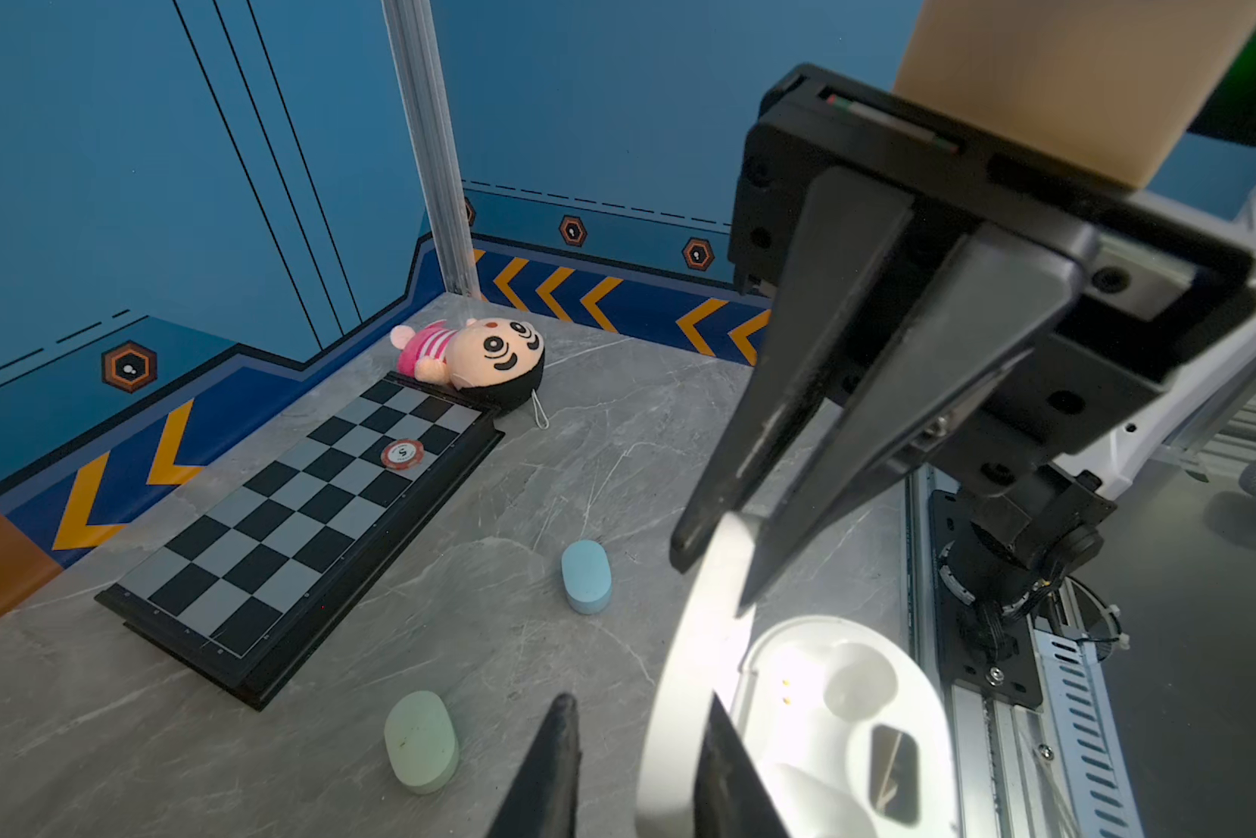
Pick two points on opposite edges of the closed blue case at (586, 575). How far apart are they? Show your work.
True size ≈ 6.1 cm
Edge pixels: (576, 541), (598, 612)
Size in pixels = √((598 - 576)² + (612 - 541)²) = 74 px
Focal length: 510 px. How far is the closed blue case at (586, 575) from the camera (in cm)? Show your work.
Depth = focal length · true size / size in pixels = 510 · 6.1 / 74 = 42.0 cm
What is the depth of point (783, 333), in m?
0.100
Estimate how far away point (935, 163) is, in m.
0.103
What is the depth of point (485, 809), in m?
0.335
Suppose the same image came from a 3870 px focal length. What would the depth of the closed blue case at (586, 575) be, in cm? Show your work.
Depth = focal length · true size / size in pixels = 3870 · 6.1 / 74 = 319.0 cm
